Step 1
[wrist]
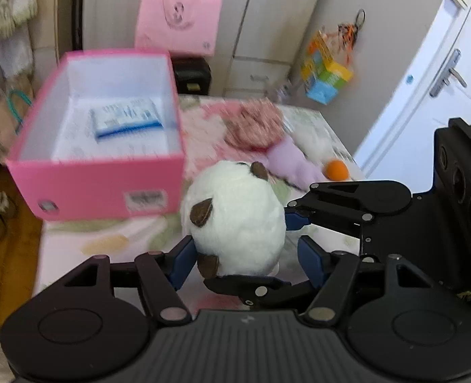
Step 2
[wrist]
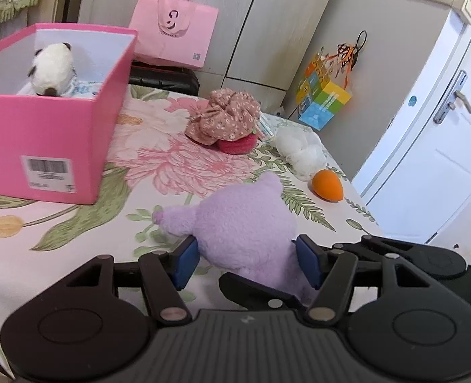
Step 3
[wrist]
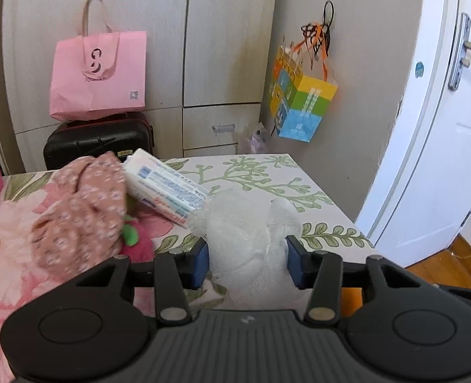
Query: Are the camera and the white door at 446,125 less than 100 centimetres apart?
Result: yes
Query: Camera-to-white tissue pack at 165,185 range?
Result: 20.5 centimetres
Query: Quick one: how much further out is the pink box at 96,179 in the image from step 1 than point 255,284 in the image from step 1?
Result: 9.6 centimetres
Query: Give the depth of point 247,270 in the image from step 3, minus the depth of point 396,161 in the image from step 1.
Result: -81.2 centimetres
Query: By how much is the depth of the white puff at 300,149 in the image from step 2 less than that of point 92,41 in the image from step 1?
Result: 43.3 centimetres
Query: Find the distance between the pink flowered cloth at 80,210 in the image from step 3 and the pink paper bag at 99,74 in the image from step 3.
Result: 68.6 centimetres
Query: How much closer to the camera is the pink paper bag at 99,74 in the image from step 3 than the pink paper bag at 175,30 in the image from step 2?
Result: 14.3 centimetres
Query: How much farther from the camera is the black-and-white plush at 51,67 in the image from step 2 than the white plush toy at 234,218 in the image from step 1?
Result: 10.1 centimetres
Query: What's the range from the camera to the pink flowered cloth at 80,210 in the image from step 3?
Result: 12.9 centimetres
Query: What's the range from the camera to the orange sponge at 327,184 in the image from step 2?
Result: 34.0 centimetres
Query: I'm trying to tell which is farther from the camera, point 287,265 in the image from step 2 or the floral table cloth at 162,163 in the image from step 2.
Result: the floral table cloth at 162,163 in the image from step 2
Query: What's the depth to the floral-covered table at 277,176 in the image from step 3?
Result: 30.9 centimetres
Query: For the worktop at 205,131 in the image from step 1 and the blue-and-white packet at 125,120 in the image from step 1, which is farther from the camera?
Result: the worktop
